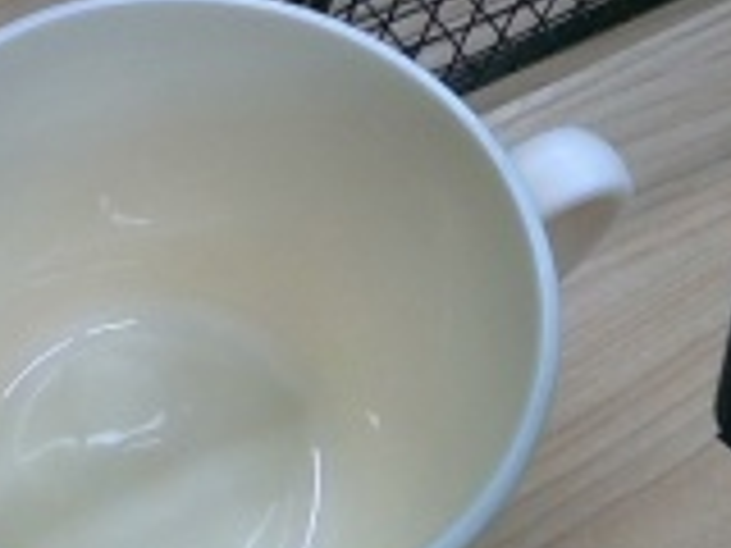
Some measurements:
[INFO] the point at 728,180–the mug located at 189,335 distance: 13.7 cm
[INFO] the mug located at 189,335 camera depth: 20.3 cm
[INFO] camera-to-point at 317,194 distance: 15.1 cm
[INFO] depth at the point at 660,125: 26.2 cm
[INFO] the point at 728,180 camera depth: 25.8 cm
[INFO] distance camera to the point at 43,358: 19.0 cm
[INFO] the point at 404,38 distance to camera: 25.3 cm
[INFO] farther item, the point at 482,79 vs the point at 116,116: the point at 482,79
